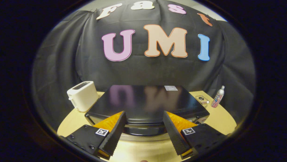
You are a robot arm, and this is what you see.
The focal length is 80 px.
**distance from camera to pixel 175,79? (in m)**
Roughly 0.621 m.

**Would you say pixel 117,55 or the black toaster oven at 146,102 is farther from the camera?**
pixel 117,55

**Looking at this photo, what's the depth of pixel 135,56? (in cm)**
Estimated at 56.0 cm.

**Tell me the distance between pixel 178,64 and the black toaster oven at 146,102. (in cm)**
I get 49.8 cm.

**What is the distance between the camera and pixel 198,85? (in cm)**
I'd estimate 63.9 cm.

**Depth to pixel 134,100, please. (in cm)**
22.9 cm, roughly.

